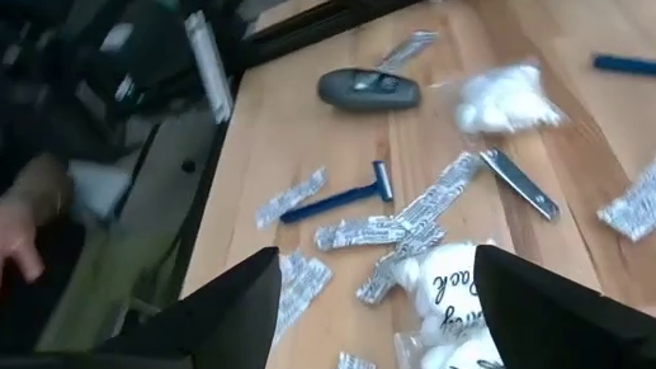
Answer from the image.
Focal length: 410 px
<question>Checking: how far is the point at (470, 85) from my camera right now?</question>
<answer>roughly 37.9 centimeters</answer>
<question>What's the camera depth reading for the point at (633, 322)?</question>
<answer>roughly 6.2 centimeters</answer>
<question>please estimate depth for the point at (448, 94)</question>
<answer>roughly 42.0 centimeters</answer>
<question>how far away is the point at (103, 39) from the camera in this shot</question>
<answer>roughly 69.8 centimeters</answer>
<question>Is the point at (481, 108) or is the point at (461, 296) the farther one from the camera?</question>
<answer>the point at (481, 108)</answer>
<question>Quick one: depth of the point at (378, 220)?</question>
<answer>roughly 35.5 centimeters</answer>
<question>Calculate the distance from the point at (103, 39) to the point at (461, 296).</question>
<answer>roughly 70.8 centimeters</answer>
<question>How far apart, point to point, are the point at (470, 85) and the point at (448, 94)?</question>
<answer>roughly 4.2 centimeters</answer>
